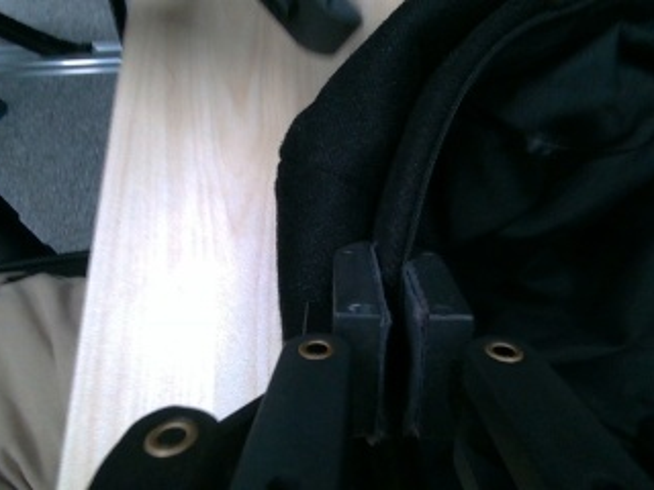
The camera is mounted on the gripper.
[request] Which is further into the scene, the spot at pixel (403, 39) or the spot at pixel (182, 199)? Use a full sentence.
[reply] Between the spot at pixel (403, 39) and the spot at pixel (182, 199), the more distant from the lens is the spot at pixel (182, 199).
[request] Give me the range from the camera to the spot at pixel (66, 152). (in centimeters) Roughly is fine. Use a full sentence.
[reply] The camera sees the spot at pixel (66, 152) at a depth of 97 cm.
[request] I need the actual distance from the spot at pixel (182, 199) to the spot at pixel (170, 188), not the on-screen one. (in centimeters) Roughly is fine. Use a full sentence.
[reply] The spot at pixel (182, 199) and the spot at pixel (170, 188) sit about 1 cm from each other.
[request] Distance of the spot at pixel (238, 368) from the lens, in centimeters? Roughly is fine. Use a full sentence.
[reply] Seen from the camera, the spot at pixel (238, 368) lies at a depth of 19 cm.
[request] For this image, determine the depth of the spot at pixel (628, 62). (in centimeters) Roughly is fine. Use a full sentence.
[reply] Seen from the camera, the spot at pixel (628, 62) lies at a depth of 17 cm.
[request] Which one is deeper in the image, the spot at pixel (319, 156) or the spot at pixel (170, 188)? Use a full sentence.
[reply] Between the spot at pixel (170, 188) and the spot at pixel (319, 156), the one lying at greater depth is the spot at pixel (170, 188).
